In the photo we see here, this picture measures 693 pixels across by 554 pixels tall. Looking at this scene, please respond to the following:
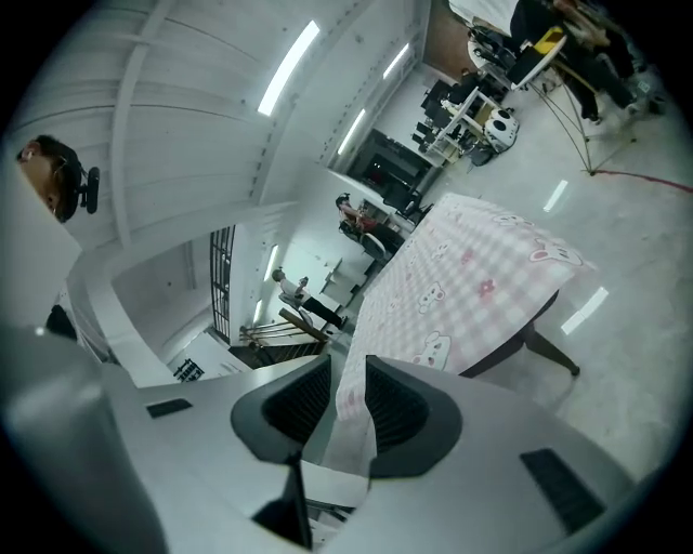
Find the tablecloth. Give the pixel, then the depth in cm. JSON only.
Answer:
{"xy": [466, 271], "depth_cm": 30.3}

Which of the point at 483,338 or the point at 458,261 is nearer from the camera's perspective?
the point at 483,338

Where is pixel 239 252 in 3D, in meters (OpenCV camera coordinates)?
(-2.309, -0.541, 3.131)

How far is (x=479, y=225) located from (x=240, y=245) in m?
3.78

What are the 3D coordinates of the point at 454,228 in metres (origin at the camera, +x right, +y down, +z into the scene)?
(0.326, -0.150, 0.439)

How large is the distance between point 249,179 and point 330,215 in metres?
1.81

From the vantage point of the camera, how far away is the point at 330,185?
3270 mm

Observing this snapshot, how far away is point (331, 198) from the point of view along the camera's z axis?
3.36 metres

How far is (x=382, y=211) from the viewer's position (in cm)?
310.1

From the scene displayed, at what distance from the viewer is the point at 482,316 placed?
0.21 meters

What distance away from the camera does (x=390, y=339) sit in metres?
0.44

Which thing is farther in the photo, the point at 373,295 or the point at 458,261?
the point at 373,295

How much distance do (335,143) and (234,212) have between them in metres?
2.86

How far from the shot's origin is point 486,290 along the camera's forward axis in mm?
225

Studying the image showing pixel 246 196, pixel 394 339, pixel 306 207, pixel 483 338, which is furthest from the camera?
pixel 306 207

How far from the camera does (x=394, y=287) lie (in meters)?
0.64

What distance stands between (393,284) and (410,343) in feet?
1.18

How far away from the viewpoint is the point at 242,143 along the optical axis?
1561 millimetres
